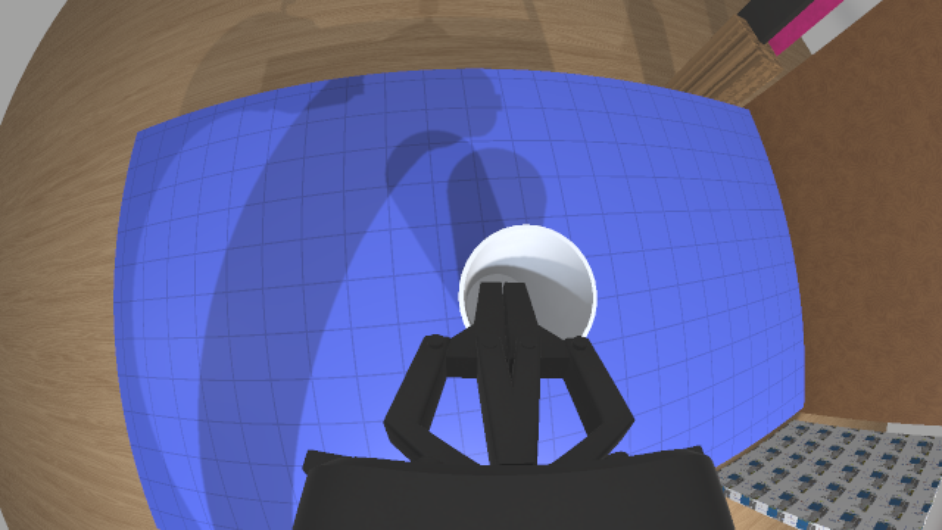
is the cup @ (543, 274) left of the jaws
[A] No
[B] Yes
A
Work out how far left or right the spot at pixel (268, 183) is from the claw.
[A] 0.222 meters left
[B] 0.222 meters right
A
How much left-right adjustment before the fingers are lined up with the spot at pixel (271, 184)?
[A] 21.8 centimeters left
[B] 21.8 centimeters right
A
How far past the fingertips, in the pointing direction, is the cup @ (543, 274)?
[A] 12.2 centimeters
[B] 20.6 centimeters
A
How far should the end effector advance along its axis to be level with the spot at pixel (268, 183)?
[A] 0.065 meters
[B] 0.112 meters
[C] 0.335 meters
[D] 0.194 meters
D
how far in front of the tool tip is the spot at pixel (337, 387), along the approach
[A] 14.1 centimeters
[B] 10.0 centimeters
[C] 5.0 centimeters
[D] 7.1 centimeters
D
